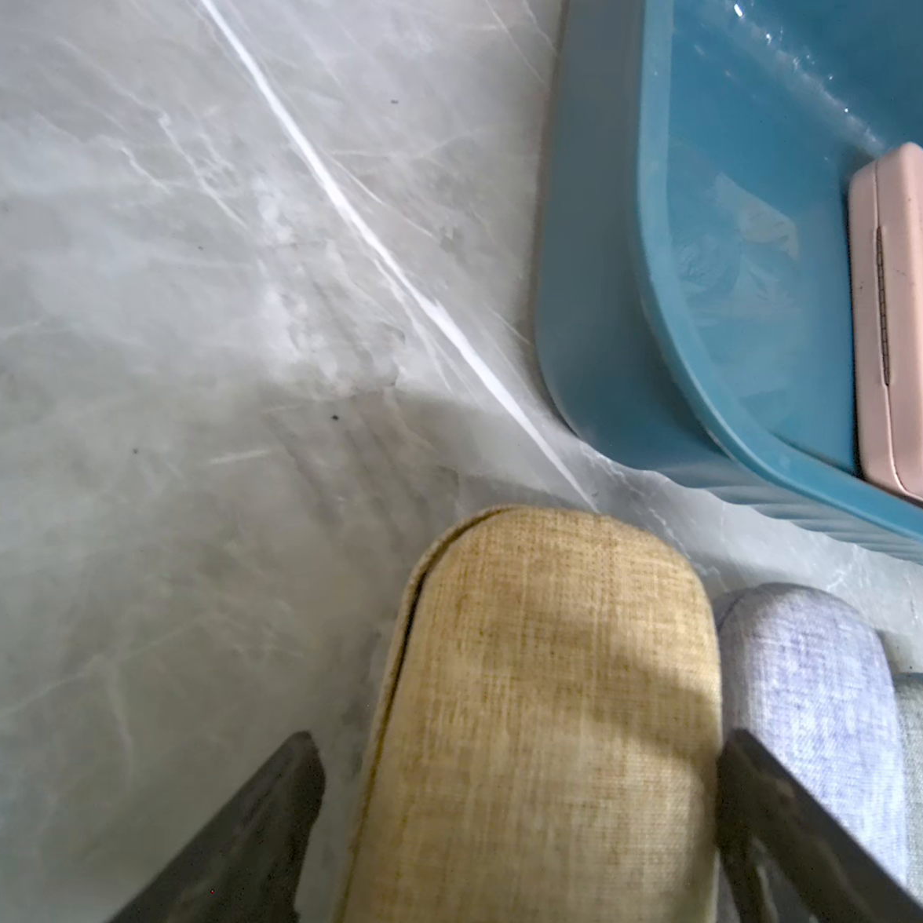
The alignment correction needed for the pink case @ [921, 381] in the gripper's own frame is 17.9 cm to the right and 1.4 cm up.
